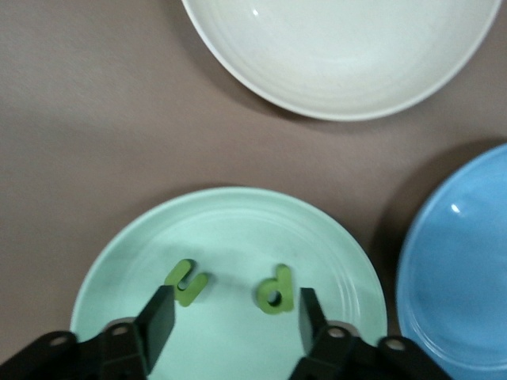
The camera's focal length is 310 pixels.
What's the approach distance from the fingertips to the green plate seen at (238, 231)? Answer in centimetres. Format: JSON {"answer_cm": 3.9}
